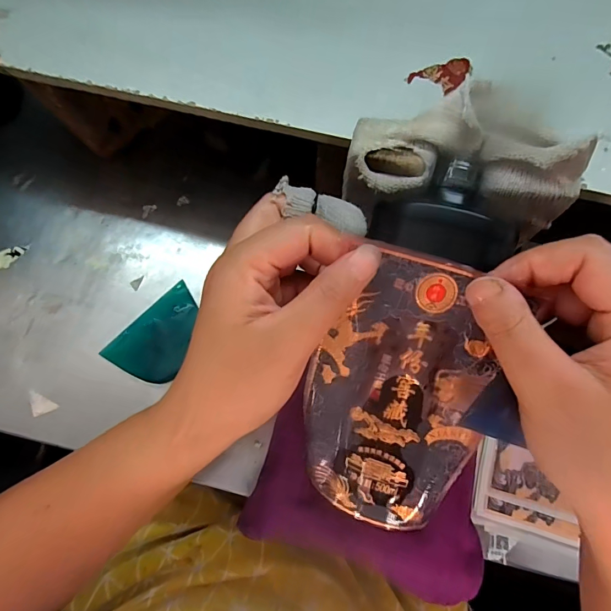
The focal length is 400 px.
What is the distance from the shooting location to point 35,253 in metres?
0.359

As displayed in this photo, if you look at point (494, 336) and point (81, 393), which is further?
point (81, 393)

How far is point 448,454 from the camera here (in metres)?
0.207

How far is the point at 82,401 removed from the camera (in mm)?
323

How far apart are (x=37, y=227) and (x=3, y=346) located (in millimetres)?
110

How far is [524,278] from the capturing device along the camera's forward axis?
0.598 ft

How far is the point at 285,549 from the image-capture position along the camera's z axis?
0.346 metres

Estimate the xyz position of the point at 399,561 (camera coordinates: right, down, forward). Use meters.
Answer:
(0.060, 0.163, 0.258)

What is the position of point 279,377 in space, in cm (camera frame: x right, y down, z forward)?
(-1.2, 3.3, 18.6)

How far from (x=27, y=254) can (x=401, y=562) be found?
1.265ft

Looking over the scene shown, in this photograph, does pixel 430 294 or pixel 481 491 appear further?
pixel 481 491

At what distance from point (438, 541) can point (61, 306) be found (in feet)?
1.121

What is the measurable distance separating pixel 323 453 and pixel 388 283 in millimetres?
98

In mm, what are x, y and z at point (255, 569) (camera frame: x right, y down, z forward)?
(-42, 219, 334)

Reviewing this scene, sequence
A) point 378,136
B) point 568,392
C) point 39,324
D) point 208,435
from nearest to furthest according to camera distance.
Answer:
point 568,392
point 208,435
point 378,136
point 39,324

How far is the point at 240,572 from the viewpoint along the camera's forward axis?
1.097 feet

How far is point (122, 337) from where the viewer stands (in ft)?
1.091

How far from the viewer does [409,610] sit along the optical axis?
35.4 cm

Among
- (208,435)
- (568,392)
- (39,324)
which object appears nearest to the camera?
(568,392)

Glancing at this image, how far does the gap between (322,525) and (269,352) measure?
0.150m

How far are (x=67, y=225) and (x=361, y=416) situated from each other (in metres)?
0.320

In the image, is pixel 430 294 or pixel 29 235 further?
pixel 29 235

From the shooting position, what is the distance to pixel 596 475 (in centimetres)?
16.2
